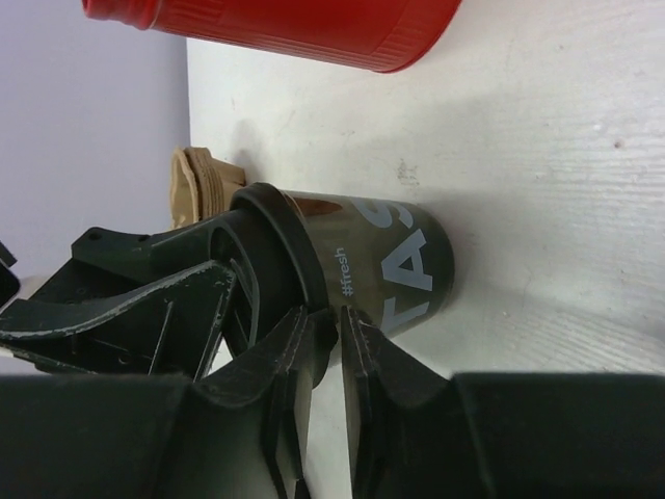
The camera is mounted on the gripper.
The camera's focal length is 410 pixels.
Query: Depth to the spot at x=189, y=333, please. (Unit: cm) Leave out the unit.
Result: 19.4
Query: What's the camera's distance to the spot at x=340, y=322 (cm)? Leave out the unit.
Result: 14.3
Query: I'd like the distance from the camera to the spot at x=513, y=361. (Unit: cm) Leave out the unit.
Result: 18.3
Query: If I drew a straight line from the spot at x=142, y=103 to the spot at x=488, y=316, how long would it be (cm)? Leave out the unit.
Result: 61.4
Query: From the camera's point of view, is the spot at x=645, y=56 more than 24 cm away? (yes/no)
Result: No.
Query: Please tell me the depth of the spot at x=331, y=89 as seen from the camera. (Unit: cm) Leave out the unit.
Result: 28.9
